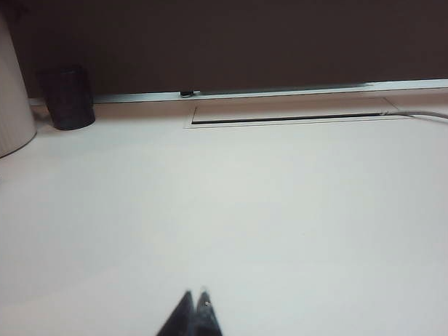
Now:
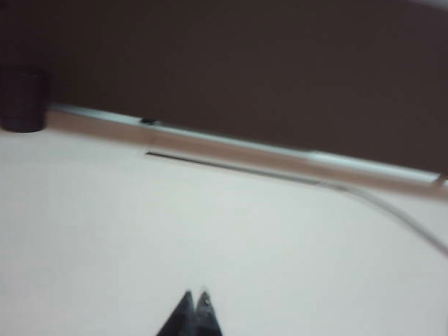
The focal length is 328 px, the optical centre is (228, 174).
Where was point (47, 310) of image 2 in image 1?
[122, 283]
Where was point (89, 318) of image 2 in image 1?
[161, 285]
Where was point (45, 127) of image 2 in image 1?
[95, 120]
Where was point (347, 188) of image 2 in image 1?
[415, 113]
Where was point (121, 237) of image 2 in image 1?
[179, 206]
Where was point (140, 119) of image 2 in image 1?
[179, 93]
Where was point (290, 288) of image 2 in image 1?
[363, 228]
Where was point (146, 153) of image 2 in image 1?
[190, 123]
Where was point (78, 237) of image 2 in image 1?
[139, 213]
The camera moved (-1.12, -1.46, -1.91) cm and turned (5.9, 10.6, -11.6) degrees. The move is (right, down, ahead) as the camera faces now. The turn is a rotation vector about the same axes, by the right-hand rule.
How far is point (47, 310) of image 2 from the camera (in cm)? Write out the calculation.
Match in image 1: (122, 283)
Lens distortion: small
Corrected for the turn = (122, 283) rotated by (-5.9, -10.6, 11.6) degrees = (17, 300)
Parallax in x = 17 − 47 = -30 px
Pixels from centre = 17 − 228 = -211 px
Depth = (focal length × move right − pixels from centre × move ahead) / parallax = (328 × (-1.12) − (-211) × (-1.91)) / (-30) = (-367.36 − 403.01) / (-30) = -770.37 / (-30) = 25.7 cm
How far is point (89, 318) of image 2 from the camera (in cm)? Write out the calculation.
Match in image 1: (161, 285)
Lens distortion: small
Corrected for the turn = (161, 285) rotated by (-5.9, -10.6, 11.6) degrees = (63, 309)
Parallax in x = 63 − 89 = -26 px
Pixels from centre = 63 − 228 = -165 px
Depth = (focal length × move right − pixels from centre × move ahead) / parallax = (328 × (-1.12) − (-165) × (-1.91)) / (-26) = (-367.36 − 315.15) / (-26) = -682.51 / (-26) = 26.3 cm
